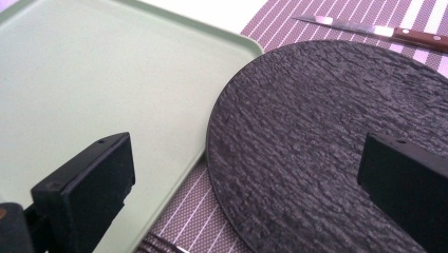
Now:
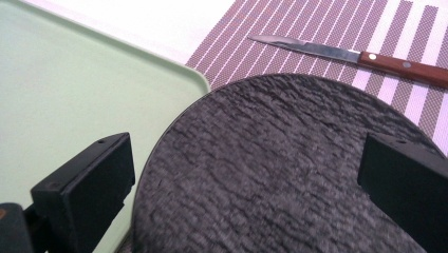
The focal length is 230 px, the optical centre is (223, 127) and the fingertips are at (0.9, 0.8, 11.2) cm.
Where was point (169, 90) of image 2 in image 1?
[225, 55]
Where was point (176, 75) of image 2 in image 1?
[231, 43]
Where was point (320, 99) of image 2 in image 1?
[362, 61]
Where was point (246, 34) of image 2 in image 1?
[290, 14]
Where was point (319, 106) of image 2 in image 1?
[361, 67]
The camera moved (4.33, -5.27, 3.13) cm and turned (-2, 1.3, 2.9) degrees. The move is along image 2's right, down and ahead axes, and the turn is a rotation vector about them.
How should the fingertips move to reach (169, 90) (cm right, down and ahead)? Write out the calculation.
Match in image 1: (225, 55)
Lens distortion: small
Corrected for the turn = (225, 55) rotated by (2, -1.3, -2.9) degrees = (216, 46)
Shift in x = 216 - 169 = 47 px
Pixels from centre = 216 - 223 = -7 px
Depth = (focal length * move right - pixels from centre * move ahead) / shift = (230 * 4.33 - (-7) * 3.13) / 47 = (995.9 - (-21.91)) / 47 = 1017.81 / 47 = 21.7 cm
Right of the camera = (x - centre x) * depth / focal length = (169 - 223) * 21.7 / 230 = -5.1 cm
Down from the camera = (y - centre y) * depth / focal length = (90 - 127) * 21.7 / 230 = -3.5 cm
From the fingertips = (right, down, depth) - fingertips = (-5.1, -3.5, 21.7) - (0.9, 0.8, 11.2) = (-6.0, -4.3, 10.5) cm
Between the fingers? no
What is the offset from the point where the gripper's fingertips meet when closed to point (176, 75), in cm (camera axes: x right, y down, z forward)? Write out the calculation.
Match in image 1: (231, 43)
Lens distortion: small
Corrected for the turn = (231, 43) rotated by (2, -1.3, -2.9) degrees = (221, 34)
Shift in x = 221 - 176 = 45 px
Pixels from centre = 221 - 223 = -2 px
Depth = (focal length * move right - pixels from centre * move ahead) / shift = (230 * 4.33 - (-2) * 3.13) / 45 = (995.9 - (-6.26)) / 45 = 1002.16 / 45 = 22.3 cm
Right of the camera = (x - centre x) * depth / focal length = (176 - 223) * 22.3 / 230 = -4.6 cm
Down from the camera = (y - centre y) * depth / focal length = (75 - 127) * 22.3 / 230 = -5.0 cm
From the fingertips = (right, down, depth) - fingertips = (-4.6, -5.0, 22.3) - (0.9, 0.8, 11.2) = (-5.5, -5.8, 11.1) cm
Between the fingers? no
